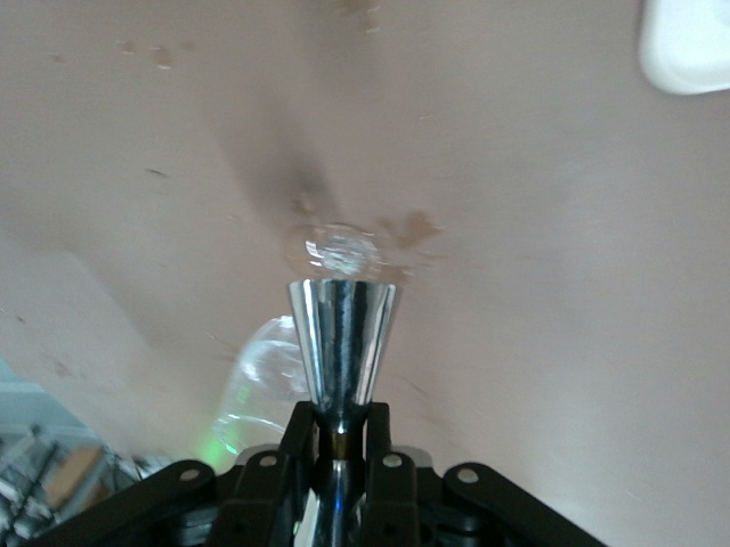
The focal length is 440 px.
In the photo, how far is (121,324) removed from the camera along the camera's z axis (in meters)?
0.574

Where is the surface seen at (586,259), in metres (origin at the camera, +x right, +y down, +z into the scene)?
(0.179, -0.016, 0.361)

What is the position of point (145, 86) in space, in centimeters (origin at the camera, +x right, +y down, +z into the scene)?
(-17.6, -15.2, 34.5)

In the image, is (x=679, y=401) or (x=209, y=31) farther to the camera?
(x=679, y=401)

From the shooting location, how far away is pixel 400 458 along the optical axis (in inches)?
4.68

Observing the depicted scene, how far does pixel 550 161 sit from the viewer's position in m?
0.315

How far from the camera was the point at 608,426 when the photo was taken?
49.7 cm

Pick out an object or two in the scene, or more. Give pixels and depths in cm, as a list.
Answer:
- shiny metal jigger cup (340, 354): 15.8 cm

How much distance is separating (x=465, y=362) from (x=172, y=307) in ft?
1.140

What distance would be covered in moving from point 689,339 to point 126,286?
1.936 feet

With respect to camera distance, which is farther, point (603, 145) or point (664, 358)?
point (664, 358)

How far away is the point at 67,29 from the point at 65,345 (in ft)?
1.569

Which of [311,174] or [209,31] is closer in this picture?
[209,31]

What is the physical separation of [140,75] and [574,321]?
42.3cm

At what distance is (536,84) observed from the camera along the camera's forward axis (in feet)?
0.933

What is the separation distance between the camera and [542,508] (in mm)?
98

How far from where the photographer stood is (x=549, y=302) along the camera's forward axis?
0.400m

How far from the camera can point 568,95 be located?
28.4cm
